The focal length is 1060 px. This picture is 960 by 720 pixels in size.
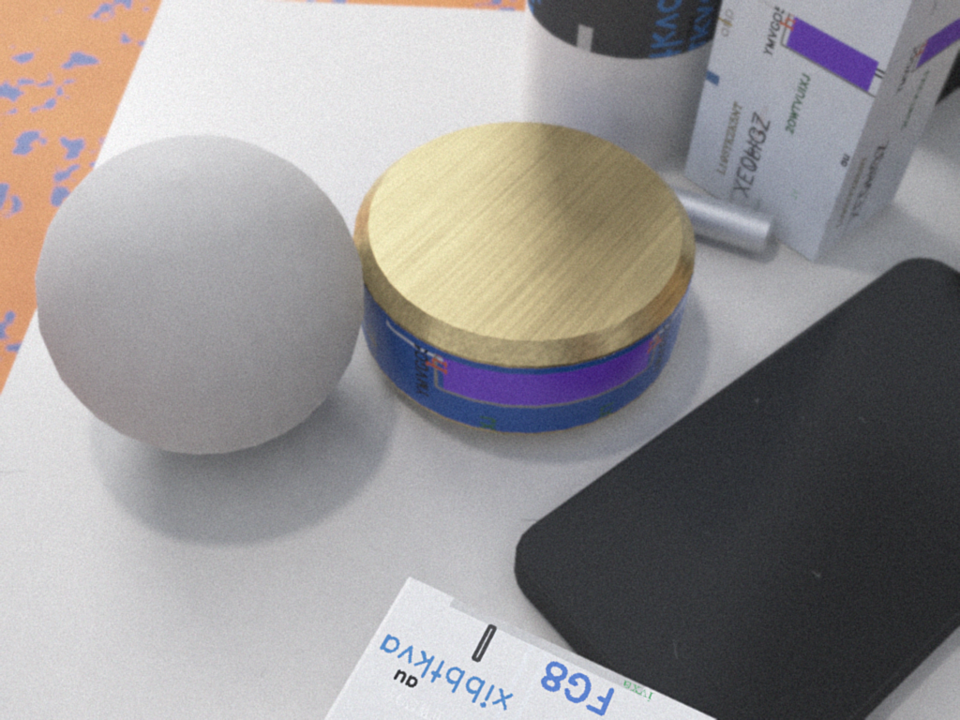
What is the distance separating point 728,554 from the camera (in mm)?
234

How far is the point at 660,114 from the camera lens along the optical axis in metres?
0.312

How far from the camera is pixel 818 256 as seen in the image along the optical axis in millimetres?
302

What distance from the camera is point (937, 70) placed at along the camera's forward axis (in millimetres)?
277

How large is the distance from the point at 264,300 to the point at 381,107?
5.87 inches

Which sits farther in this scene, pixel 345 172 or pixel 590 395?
pixel 345 172

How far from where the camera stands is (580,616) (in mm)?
224

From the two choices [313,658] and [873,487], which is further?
[873,487]

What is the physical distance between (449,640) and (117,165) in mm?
121

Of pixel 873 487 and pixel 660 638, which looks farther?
pixel 873 487

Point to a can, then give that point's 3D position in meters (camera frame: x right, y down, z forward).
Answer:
(522, 277), at (0.010, -0.019, 0.248)

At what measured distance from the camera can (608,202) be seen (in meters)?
0.265

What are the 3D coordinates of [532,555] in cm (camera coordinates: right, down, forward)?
(1.1, 4.3, 23.2)

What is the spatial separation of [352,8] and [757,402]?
0.212 metres

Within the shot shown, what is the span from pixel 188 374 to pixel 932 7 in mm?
188

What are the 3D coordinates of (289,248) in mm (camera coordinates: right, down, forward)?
(-39, -23, 215)

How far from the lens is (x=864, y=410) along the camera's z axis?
0.851 ft

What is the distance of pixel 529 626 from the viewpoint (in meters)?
0.231
